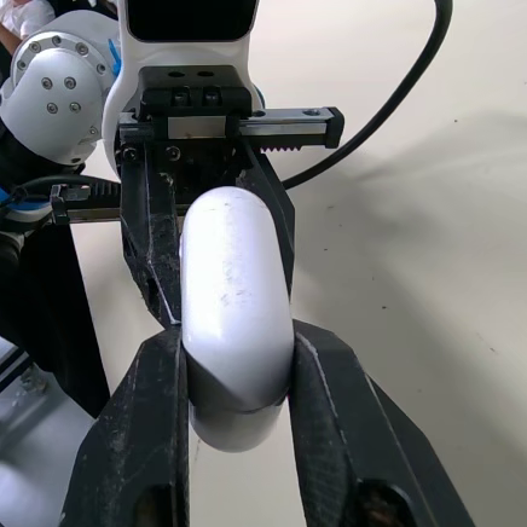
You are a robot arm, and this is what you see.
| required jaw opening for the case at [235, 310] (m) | 0.020 |
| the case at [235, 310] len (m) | 0.056 |
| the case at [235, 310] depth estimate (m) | 0.083 |
